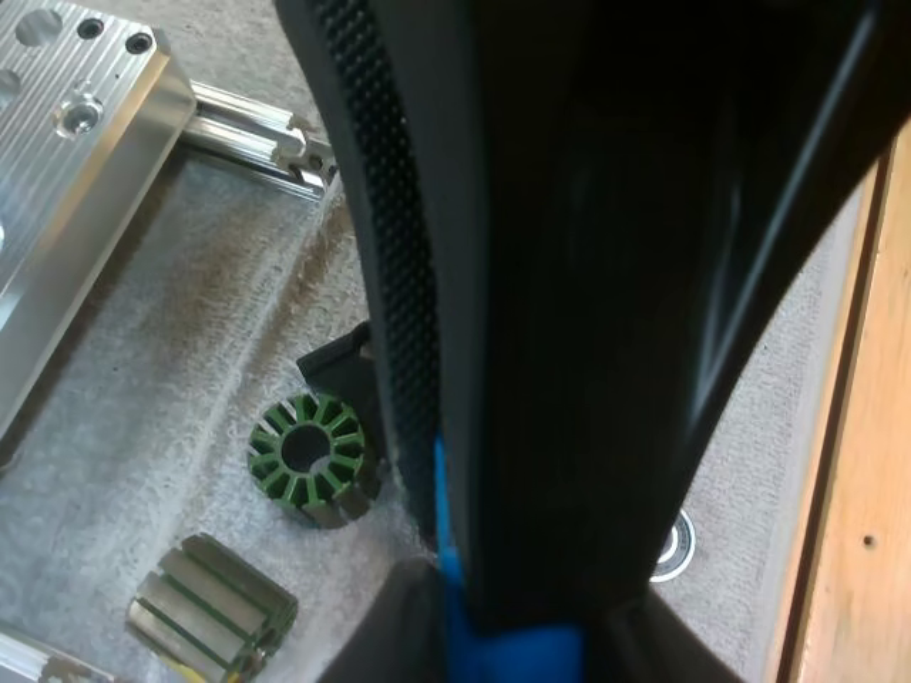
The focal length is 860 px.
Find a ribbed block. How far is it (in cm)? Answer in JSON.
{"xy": [215, 605], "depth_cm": 27.8}
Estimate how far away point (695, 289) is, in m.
0.07
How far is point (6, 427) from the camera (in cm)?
31.8
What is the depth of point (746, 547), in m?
0.31
